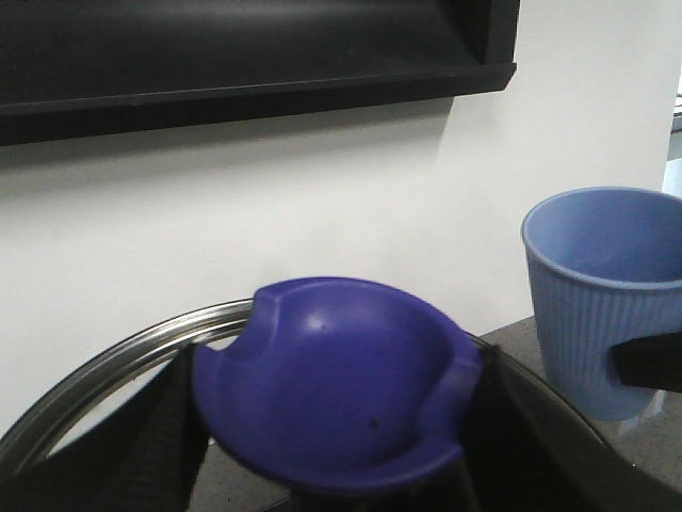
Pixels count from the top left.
Q: Estimate the straight-line distance from the gripper tips to the pale-blue ribbed cup seen at (604, 244). Tell me briefly.
A: Right now, the pale-blue ribbed cup seen at (604, 244) is 223mm from the gripper tips.
